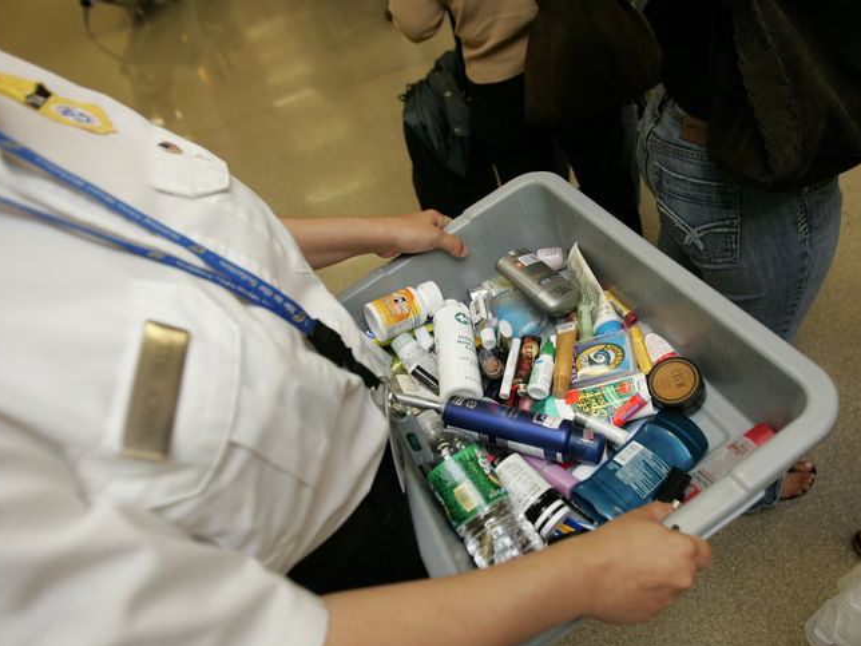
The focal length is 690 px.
How much distance separates the camera from the blue bottle at (641,466)? roughly 66.9 centimetres
Which is closer: the brass name tag, the clear water bottle at (475,496)? the brass name tag
Compute the depth of the gray plastic bin in camera coordinates. roughly 75.8 centimetres
From where the camera is, is pixel (82,428) the more distant one compared to pixel (441,511)? Reply YES or NO. NO
How far is the gray plastic bin at (659,305) located from the blue tube at (524,429)? roughly 21.3 centimetres
what depth is pixel (556,80) at roughly 102.6 centimetres
What's the depth of the blue tube at (524,429) in this frame? roughly 68.4 centimetres
Could you estimate how far pixel (832,125) is from the camera? roughly 61.1 centimetres
